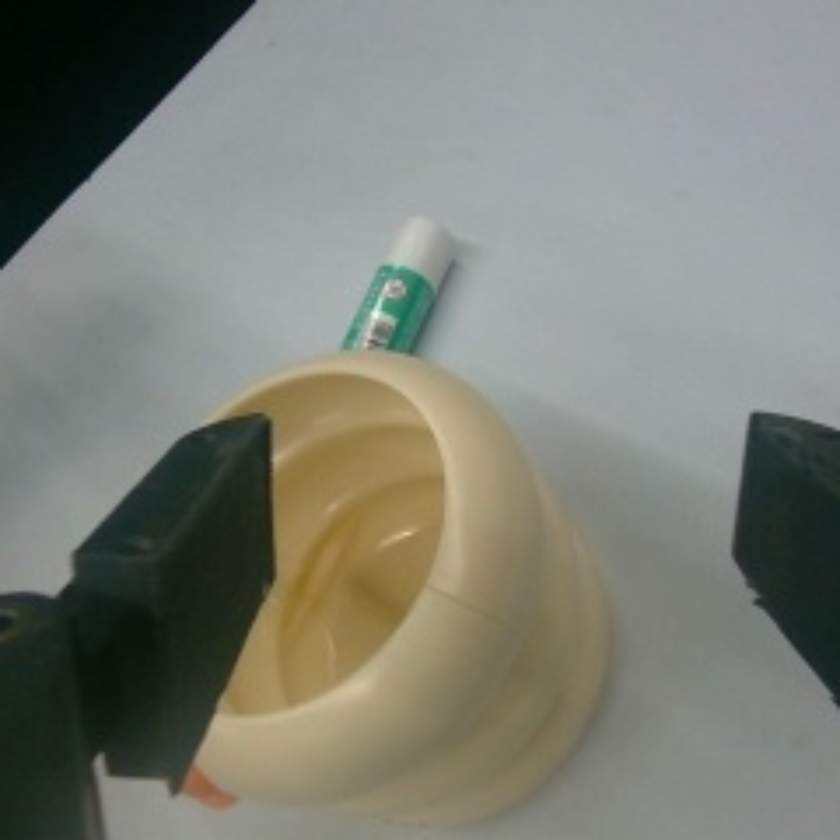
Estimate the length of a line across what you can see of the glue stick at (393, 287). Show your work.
Actual size ≈ 2.3 cm
Endpoints: (374, 278), (427, 304)
Apparent size = √((427 - 374)² + (304 - 278)²) = 59 px
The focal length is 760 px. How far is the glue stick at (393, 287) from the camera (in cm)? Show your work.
Depth = focal length · actual size / apparent size = 760 · 2.3 / 59 = 29.6 cm
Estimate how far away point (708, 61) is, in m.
0.327
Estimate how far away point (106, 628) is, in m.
0.068
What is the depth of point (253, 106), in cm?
47.5
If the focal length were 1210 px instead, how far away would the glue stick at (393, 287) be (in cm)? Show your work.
Depth = focal length · actual size / apparent size = 1210 · 2.3 / 59 = 47.2 cm
